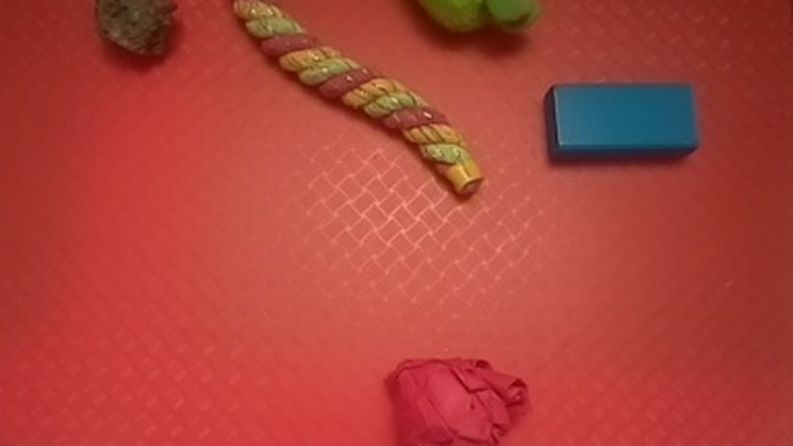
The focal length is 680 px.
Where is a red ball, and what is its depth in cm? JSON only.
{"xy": [455, 418], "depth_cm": 25.4}
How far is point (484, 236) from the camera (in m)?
0.295
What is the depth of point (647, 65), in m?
0.300
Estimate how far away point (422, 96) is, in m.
0.300
